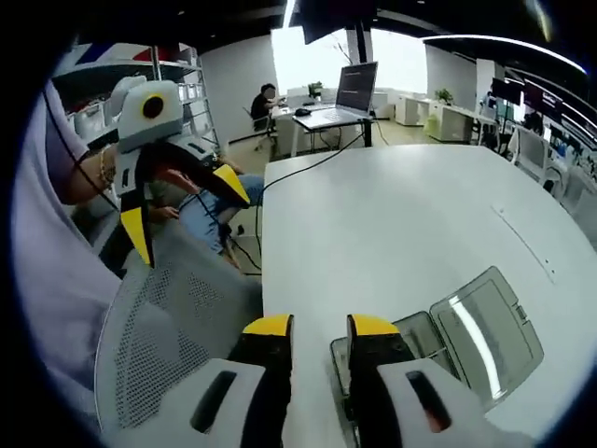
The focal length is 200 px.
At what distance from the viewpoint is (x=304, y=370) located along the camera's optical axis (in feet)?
0.625

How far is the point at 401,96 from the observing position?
11.577ft

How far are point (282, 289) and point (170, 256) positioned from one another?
16.9 cm

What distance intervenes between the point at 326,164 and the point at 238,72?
434.1 centimetres

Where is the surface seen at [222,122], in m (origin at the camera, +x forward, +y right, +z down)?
(3.720, -2.105, -2.397)

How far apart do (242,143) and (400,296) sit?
463.6 cm

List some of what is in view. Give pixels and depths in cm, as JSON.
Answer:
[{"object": "chair", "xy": [177, 317], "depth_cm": 16.5}, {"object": "laptop", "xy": [353, 93], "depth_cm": 72.8}]

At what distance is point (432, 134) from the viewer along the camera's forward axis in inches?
124.72

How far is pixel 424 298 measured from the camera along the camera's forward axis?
0.241 metres

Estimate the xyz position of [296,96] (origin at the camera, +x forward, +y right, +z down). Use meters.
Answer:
(2.153, -0.230, -1.696)

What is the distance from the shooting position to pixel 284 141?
8.448 feet

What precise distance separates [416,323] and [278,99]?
3802 mm

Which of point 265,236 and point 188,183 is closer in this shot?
point 188,183

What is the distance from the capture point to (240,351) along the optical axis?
0.068m

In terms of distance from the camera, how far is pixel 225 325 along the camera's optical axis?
218 mm

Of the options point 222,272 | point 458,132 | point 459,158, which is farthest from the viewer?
point 458,132

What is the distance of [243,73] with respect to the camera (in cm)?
309.8

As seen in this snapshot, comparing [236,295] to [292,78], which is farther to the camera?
[292,78]
